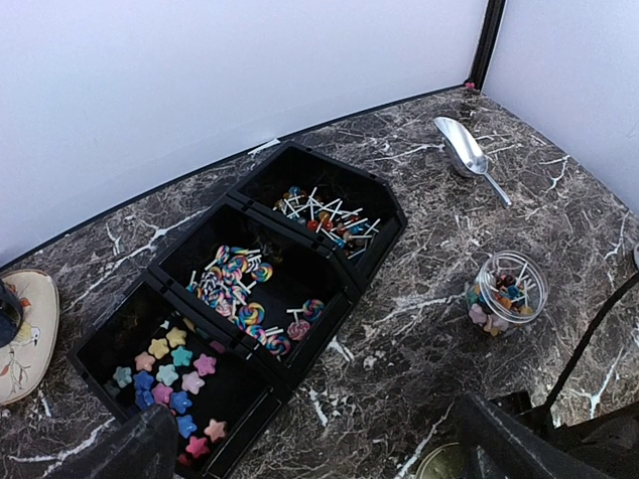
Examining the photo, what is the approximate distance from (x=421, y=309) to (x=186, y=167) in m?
0.413

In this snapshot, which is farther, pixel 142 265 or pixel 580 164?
pixel 580 164

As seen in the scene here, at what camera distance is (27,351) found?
1.014ft

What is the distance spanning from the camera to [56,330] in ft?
1.038

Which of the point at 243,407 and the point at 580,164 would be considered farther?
the point at 580,164

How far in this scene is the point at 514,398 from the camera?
0.240m

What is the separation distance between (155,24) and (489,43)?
73.5 cm

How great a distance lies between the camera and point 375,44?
0.556 metres

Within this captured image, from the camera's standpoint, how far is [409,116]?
62.6 cm

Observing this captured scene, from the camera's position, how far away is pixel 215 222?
1.200ft

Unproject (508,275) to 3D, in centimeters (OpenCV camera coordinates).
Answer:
(21.5, 4.0, 35.3)

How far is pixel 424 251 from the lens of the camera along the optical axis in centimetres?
42.7

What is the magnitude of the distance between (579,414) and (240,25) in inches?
25.87

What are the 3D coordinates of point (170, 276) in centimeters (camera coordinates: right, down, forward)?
(-15.4, 3.8, 33.6)

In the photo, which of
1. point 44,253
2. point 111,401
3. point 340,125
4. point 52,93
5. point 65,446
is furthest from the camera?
point 340,125

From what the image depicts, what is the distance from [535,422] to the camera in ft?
0.677

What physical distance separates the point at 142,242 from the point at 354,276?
0.955ft

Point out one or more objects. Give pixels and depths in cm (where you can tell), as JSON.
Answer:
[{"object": "glass jar", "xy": [506, 290]}, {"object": "candies", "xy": [239, 299], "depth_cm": 36.5}]
